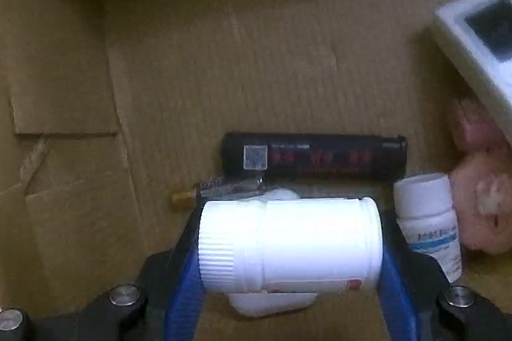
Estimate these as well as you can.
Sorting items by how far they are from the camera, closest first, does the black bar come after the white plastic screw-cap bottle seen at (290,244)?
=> Yes
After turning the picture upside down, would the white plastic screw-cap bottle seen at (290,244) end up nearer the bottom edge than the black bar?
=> No
